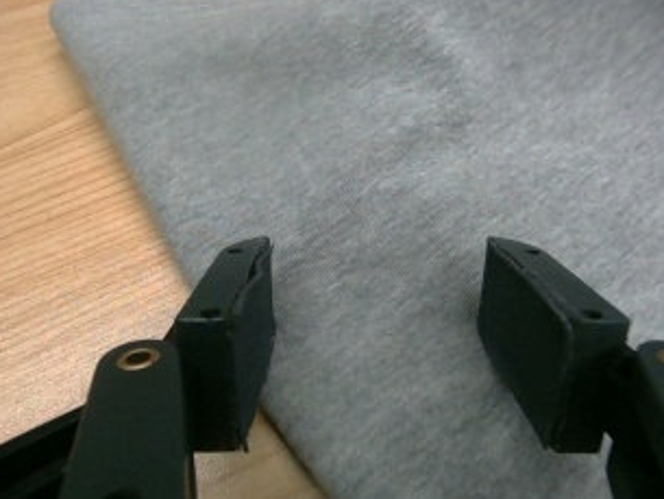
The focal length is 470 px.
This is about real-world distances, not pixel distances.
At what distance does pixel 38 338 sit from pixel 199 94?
0.080 m

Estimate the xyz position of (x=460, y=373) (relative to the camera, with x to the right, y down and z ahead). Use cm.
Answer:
(2.5, 2.4, 9.1)

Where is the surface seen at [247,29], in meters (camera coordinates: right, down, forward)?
(-0.029, -0.075, 0.160)

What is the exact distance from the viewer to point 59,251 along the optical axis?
11.8cm

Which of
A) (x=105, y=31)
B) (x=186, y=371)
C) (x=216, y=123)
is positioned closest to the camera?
(x=186, y=371)

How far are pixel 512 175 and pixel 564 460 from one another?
7.3 centimetres

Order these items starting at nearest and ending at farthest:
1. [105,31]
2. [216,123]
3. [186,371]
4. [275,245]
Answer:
[186,371] → [275,245] → [216,123] → [105,31]

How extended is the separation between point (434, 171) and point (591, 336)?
6.9 cm

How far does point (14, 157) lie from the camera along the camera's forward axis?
13.3 cm

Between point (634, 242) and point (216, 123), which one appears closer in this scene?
point (634, 242)

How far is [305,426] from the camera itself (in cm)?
8.4

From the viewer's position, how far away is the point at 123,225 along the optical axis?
123 millimetres

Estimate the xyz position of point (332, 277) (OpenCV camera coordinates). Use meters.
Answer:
(0.000, 0.006, 0.100)

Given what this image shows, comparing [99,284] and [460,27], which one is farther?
[460,27]

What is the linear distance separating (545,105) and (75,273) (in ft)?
0.469

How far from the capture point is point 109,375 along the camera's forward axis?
6.4 cm

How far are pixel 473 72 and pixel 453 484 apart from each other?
127 millimetres

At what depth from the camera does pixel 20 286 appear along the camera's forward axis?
11.3cm

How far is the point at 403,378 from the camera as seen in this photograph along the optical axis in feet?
0.296

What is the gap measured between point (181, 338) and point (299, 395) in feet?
0.092

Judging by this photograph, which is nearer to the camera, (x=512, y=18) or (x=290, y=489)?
(x=290, y=489)

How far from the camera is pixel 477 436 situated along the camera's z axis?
0.277 ft

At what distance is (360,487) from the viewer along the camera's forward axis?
0.080 m
